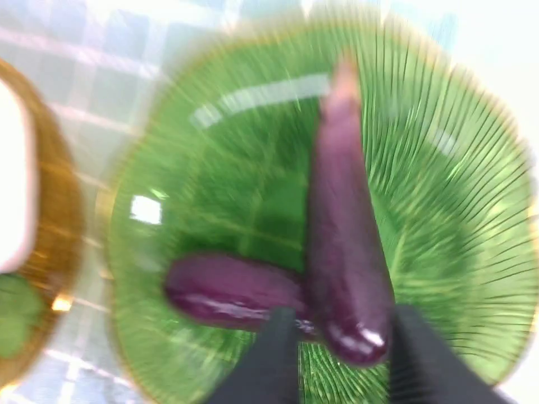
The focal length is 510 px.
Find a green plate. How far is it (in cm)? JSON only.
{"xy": [208, 192], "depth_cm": 29.8}
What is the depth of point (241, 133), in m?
0.289
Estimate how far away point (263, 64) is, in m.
0.257
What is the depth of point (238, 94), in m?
0.277
